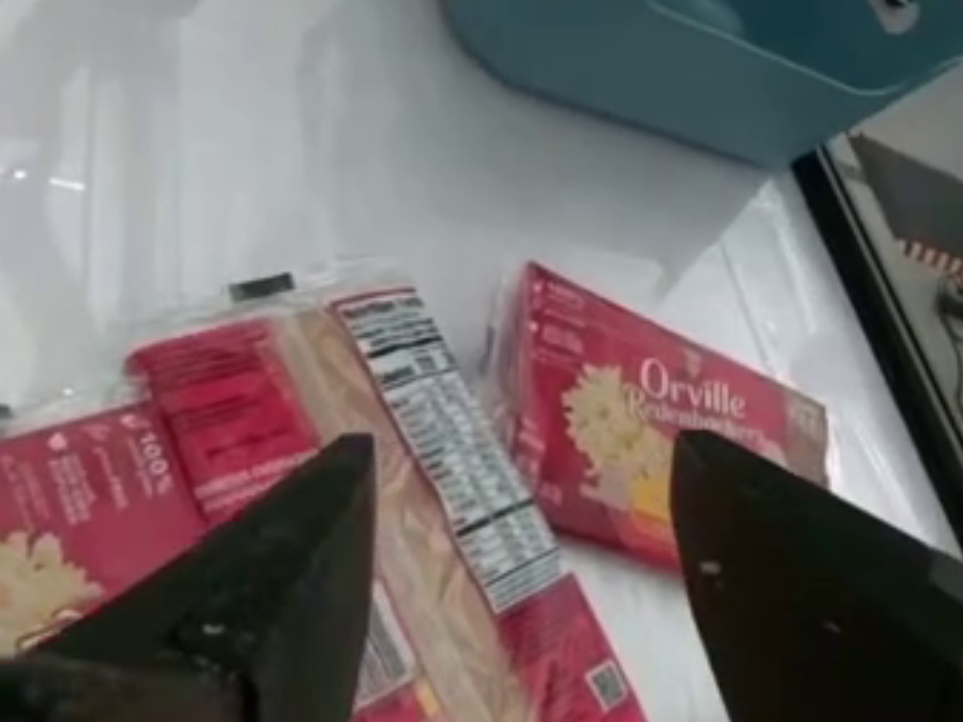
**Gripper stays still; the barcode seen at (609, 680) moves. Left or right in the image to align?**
left

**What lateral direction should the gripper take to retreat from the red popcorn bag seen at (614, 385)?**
left

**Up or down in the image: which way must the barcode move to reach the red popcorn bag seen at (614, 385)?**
up

